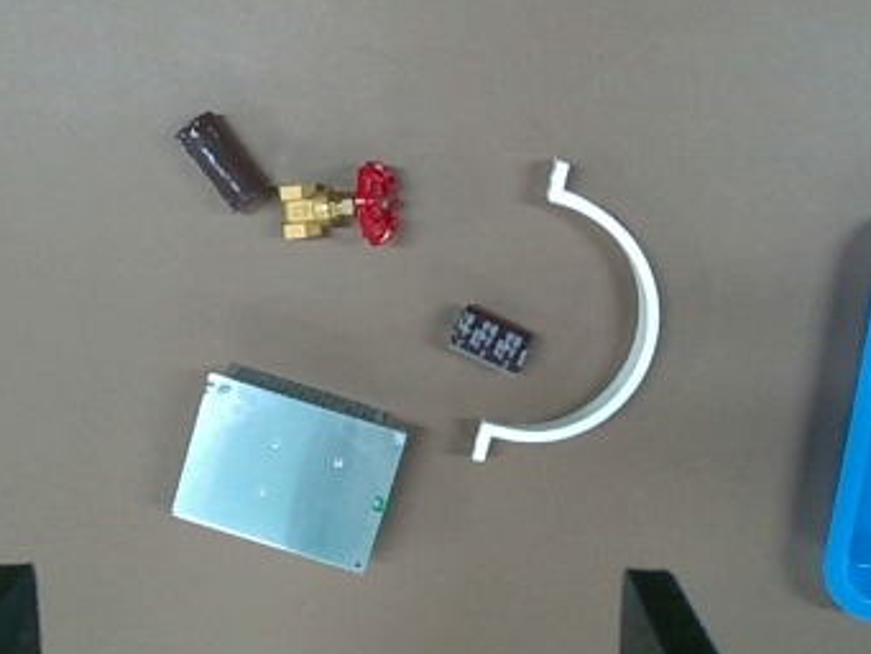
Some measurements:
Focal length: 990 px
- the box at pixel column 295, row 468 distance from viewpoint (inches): 24.6
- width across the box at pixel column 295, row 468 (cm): 13.2
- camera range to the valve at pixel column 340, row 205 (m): 0.623
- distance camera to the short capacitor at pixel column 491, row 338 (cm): 62.4
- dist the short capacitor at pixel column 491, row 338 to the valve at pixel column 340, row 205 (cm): 12.6
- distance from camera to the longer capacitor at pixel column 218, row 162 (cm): 61.8
